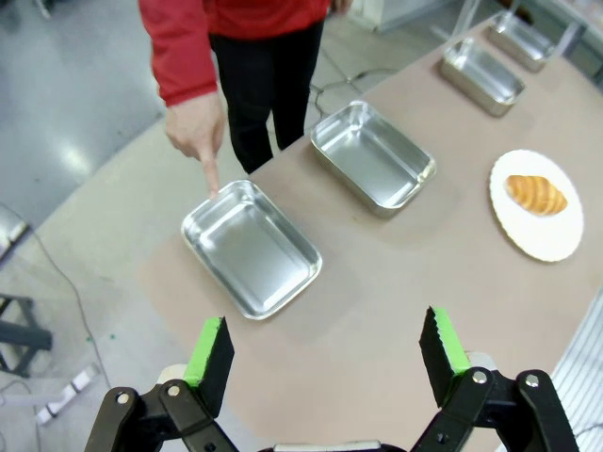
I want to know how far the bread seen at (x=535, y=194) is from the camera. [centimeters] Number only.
49.8

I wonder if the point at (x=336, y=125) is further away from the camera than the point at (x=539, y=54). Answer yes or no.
no

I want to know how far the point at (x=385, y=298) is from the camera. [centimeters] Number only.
48.3

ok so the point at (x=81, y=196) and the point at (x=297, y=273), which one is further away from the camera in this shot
point at (x=81, y=196)

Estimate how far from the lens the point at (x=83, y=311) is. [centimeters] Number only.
138.2

